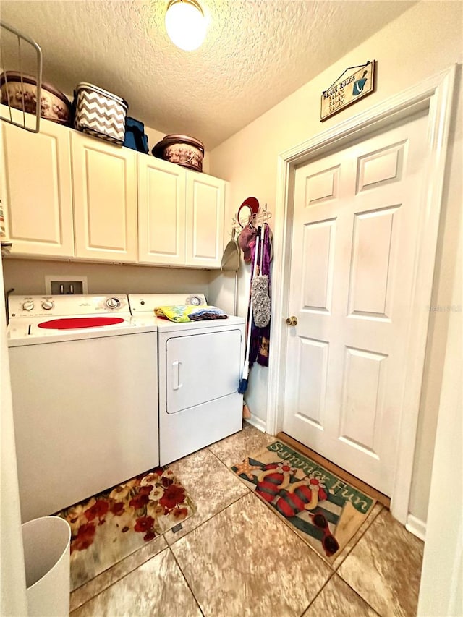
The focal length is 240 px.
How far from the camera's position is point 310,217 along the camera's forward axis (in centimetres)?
165

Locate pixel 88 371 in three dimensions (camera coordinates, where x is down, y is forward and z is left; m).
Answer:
(0.34, 1.26, 0.76)

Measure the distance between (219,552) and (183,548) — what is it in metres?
0.17

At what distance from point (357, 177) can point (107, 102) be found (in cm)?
157

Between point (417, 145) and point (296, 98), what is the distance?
0.87 meters

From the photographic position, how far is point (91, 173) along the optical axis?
1.50 meters

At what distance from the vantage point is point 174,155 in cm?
182

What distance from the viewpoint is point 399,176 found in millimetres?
1234

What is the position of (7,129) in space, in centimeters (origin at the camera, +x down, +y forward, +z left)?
(-94, 124, 118)

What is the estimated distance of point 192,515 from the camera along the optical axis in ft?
4.05

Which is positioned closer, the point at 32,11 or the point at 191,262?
the point at 32,11

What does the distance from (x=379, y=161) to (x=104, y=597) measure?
235cm

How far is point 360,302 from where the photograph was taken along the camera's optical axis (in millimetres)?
1420

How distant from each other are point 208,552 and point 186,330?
1.10 m

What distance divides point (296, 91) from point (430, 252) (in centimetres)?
138

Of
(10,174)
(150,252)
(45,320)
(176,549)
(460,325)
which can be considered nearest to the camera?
(460,325)

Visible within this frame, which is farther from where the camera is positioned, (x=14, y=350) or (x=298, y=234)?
(x=298, y=234)

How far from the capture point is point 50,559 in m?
0.90

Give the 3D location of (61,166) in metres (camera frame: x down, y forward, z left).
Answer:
(-0.84, 1.40, 1.01)

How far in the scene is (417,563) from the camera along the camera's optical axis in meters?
1.04

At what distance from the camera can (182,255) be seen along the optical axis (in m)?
1.94

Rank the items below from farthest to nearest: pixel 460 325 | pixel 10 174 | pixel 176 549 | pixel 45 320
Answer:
1. pixel 45 320
2. pixel 10 174
3. pixel 176 549
4. pixel 460 325
